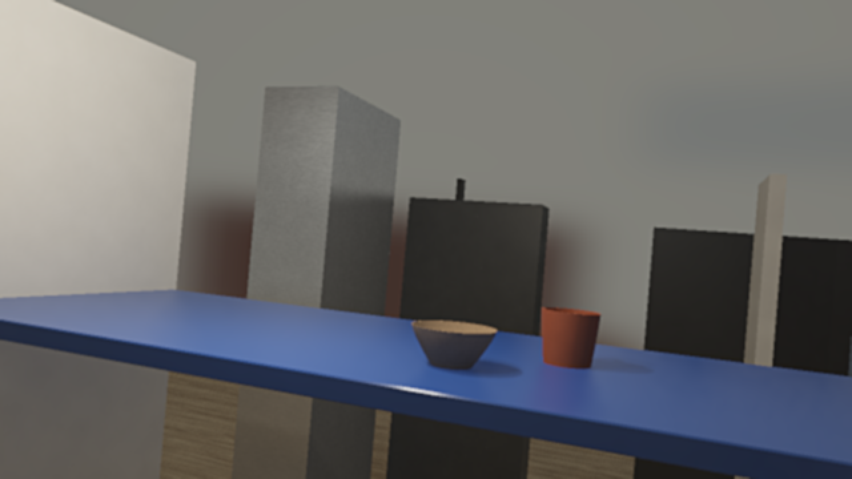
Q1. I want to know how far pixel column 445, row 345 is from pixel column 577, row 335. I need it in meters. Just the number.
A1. 0.215

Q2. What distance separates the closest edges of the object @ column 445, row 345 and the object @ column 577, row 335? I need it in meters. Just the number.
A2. 0.100

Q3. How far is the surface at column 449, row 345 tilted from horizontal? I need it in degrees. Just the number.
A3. 62

